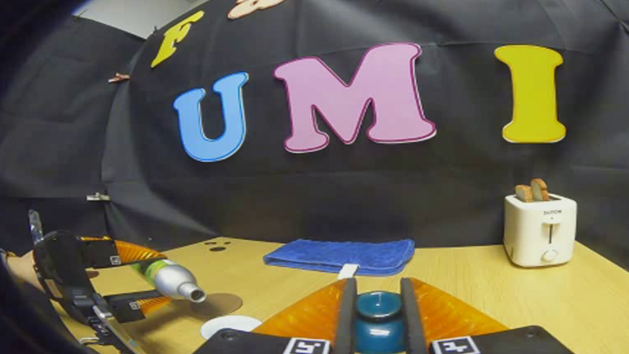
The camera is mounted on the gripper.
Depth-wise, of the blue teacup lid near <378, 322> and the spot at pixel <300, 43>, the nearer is the blue teacup lid near <378, 322>.
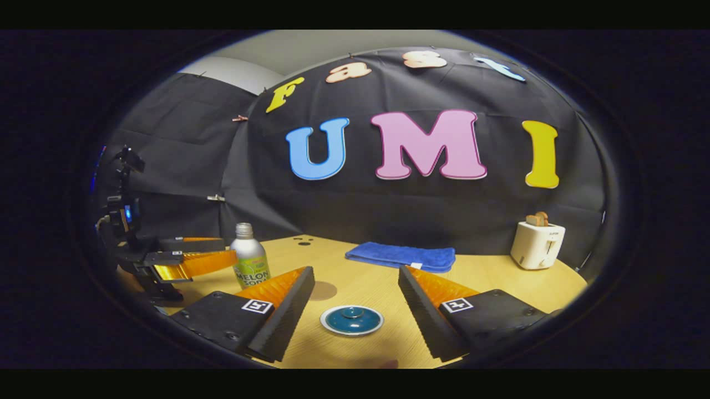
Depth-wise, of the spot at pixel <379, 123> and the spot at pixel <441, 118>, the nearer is the spot at pixel <441, 118>.
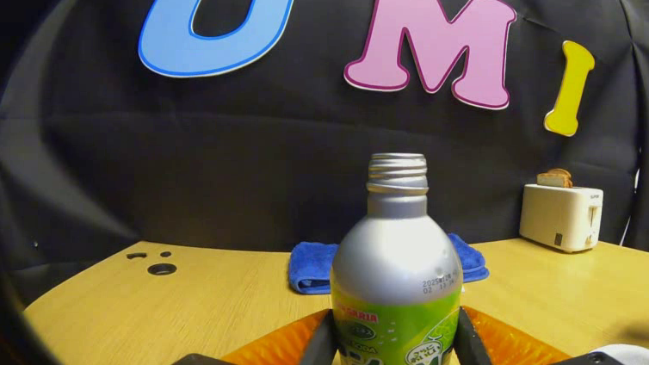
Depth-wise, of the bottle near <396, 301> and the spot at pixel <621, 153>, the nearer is the bottle near <396, 301>.
